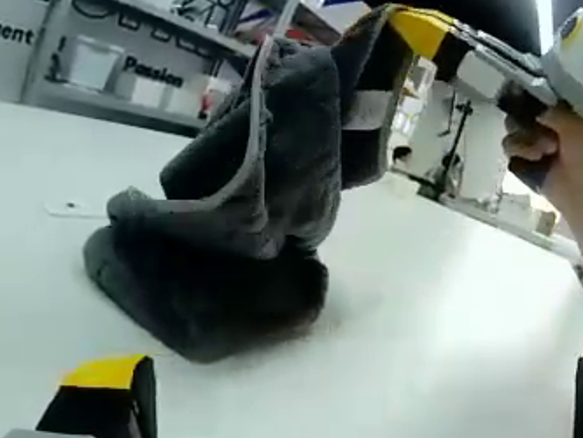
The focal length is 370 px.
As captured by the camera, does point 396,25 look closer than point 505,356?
Yes

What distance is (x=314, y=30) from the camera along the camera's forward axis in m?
3.244

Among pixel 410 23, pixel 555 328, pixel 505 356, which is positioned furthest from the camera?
pixel 555 328

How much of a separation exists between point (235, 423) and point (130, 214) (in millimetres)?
151

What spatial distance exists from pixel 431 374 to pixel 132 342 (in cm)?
22.6

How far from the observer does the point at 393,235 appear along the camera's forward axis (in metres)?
0.740

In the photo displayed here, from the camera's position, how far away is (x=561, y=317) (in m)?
0.505

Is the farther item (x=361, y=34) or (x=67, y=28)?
(x=67, y=28)

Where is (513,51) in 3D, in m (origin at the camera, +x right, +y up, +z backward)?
(0.172, 0.134, -0.234)

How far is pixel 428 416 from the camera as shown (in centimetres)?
21.4

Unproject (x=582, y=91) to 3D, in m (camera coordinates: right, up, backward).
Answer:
(0.181, 0.081, -0.171)

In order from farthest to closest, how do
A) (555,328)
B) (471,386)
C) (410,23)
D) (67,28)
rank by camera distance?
(67,28), (555,328), (471,386), (410,23)

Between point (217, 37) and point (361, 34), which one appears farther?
point (217, 37)

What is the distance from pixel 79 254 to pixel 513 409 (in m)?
0.372

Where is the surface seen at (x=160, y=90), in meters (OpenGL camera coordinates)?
(-0.850, 0.777, -2.132)

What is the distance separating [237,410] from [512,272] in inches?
30.91

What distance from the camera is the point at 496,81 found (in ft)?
0.645

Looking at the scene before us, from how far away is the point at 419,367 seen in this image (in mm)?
277

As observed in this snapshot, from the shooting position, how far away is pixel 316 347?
269 mm

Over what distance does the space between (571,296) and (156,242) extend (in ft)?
2.890

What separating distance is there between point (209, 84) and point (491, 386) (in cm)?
242.7

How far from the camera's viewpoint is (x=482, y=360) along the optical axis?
0.310 metres

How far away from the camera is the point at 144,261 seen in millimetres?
244
